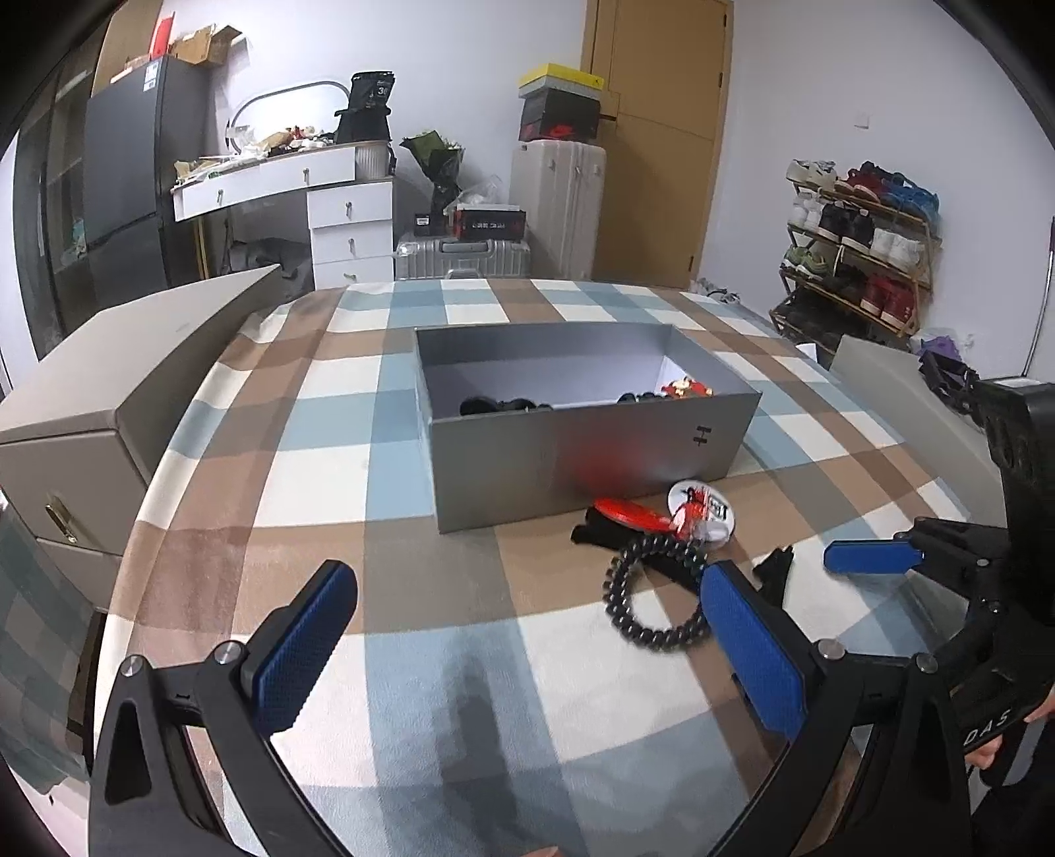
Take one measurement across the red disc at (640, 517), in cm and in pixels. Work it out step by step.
Physical span ≈ 3.8 cm
Opposite edges: (594, 502), (669, 527)
Span in the image = √((669 − 594)² + (527 − 502)²) = 79 px
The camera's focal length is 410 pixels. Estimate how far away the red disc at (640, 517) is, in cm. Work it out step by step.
Distance = focal length × physical span / span in the image = 410 × 3.8 / 79 = 19.7 cm
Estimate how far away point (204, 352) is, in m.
0.281
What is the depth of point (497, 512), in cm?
19.1
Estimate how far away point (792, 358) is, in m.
0.451
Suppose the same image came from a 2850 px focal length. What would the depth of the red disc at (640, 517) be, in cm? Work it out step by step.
Distance = focal length × physical span / span in the image = 2850 × 3.8 / 79 = 137.1 cm
